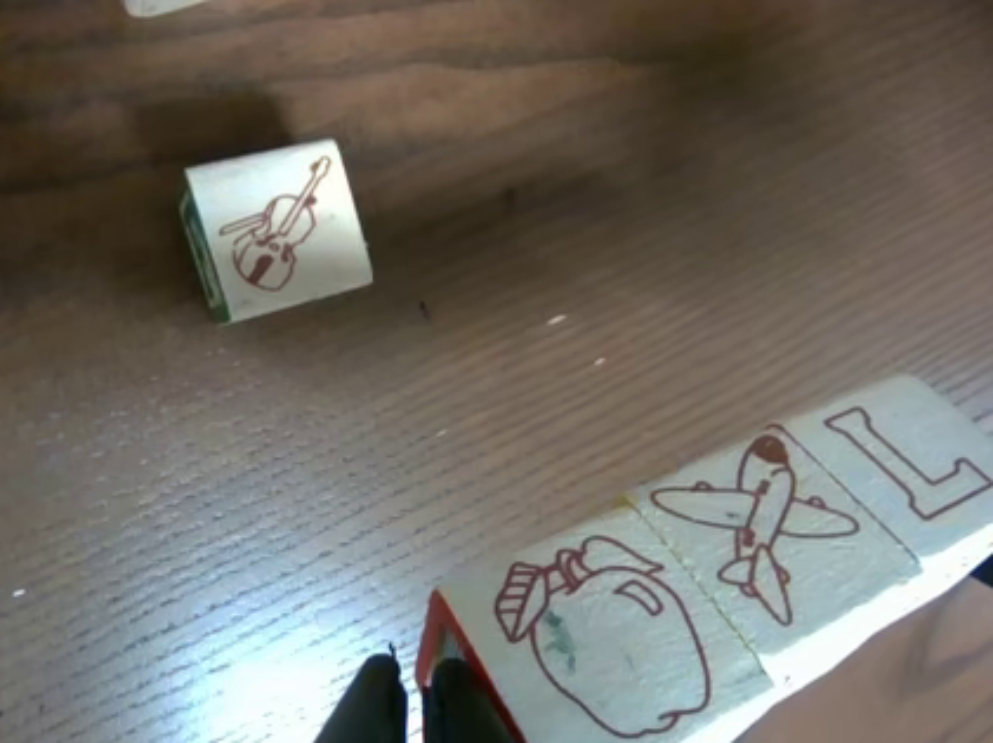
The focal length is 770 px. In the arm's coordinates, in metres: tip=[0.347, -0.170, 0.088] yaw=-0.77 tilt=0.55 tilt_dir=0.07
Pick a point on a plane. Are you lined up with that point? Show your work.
Plane: at (760, 510)
Spot straight below the gripper: (262, 544)
Error right in the picture ≈ 0.046 m
Error up in the picture ≈ 0.023 m
Picture right, in the arm's axes = (cos(yaw), sin(yaw)) = (cos(-0.77), sin(-0.77)) = (0.718, -0.696)
Picture up, in the arm's axes = (-sin(yaw), cos(yaw)) = (0.696, 0.718)
Move = error right × picture right + error up × picture up = 0.046 × (0.718, -0.696) + 0.023 × (0.696, 0.718) = (0.049, -0.016) m
Target = tip + move = (0.347, -0.170) + (0.049, -0.016) = (0.396, -0.186) m
Length of the move = √(0.049² + (-0.016)²) = 0.052 m
Lined up (within 0.02 m)? 0.052 ≥ 0.02, so no
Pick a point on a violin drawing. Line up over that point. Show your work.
Violin drawing: at (274, 232)
Spot straight below the gripper: (262, 544)
Error right in the picture ≈ -0.004 m
Error up in the picture ≈ 0.069 m
Picture right, in the arm's axes = (cos(yaw), sin(yaw)) = (cos(-0.77), sin(-0.77)) = (0.718, -0.696)
Picture up, in the arm's axes = (-sin(yaw), cos(yaw)) = (0.696, 0.718)
Move = error right × picture right + error up × picture up = -0.004 × (0.718, -0.696) + 0.069 × (0.696, 0.718) = (0.045, 0.052) m
Target = tip + move = (0.347, -0.170) + (0.045, 0.052) = (0.392, -0.118) m
Length of the move = √(0.045² + 0.052²) = 0.069 m
Lined up to begin with (within 0.02 m)? 0.069 ≥ 0.02, so no
